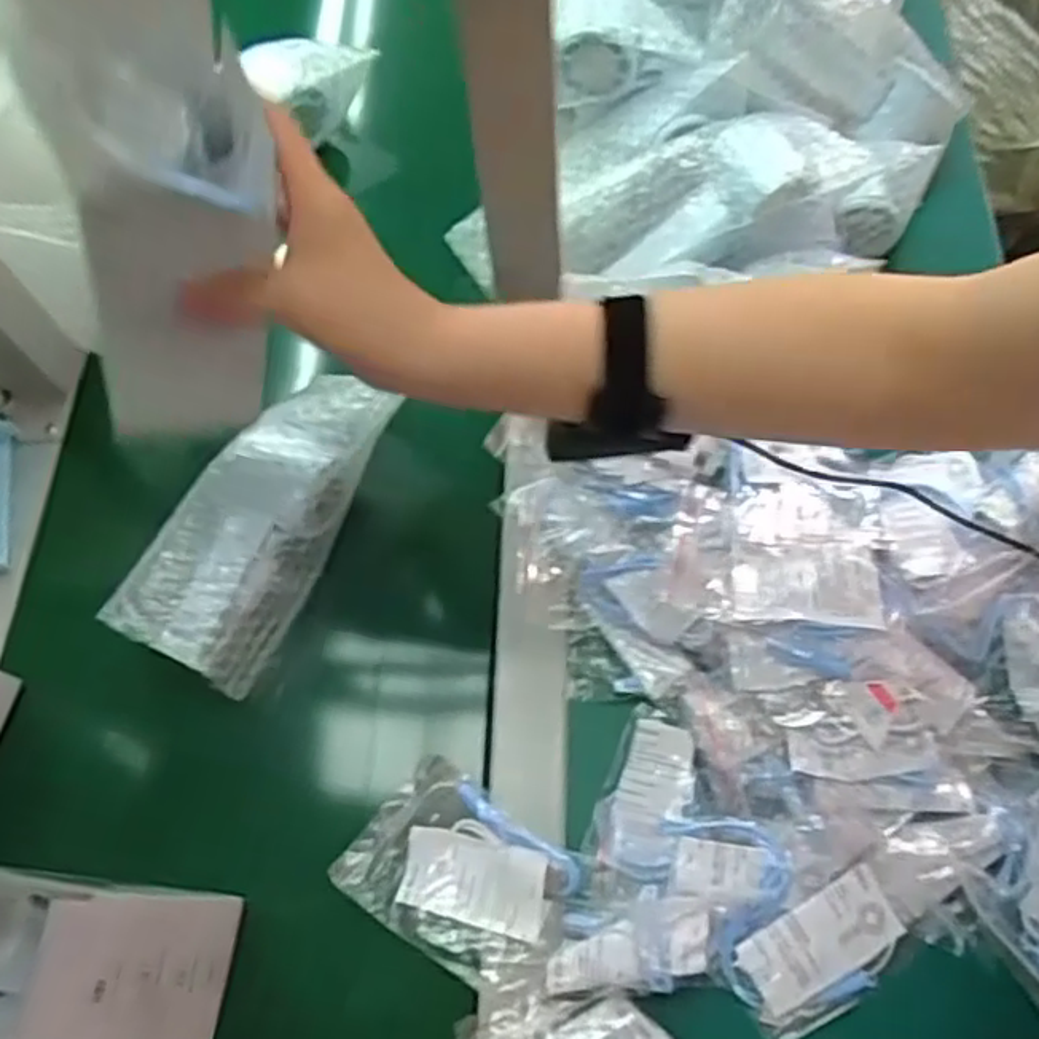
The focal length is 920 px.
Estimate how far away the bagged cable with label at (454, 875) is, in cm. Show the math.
Edge pixels: (375, 812), (543, 936)
Actual size ≈ 11.2 cm
Size in the image = √((543 − 375)² + (936 − 812)²) = 209 px
Distance from the camera = focal length × actual size ÷ size in the image = 920 × 11.2 ÷ 209 = 49.3 cm
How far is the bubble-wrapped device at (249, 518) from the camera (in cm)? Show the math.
Edge pixels: (347, 376), (171, 660)
Actual size ≈ 19.9 cm
Size in the image = √((347 − 171)² + (660 − 376)²) = 334 px
Distance from the camera = focal length × actual size ÷ size in the image = 920 × 19.9 ÷ 334 = 54.8 cm
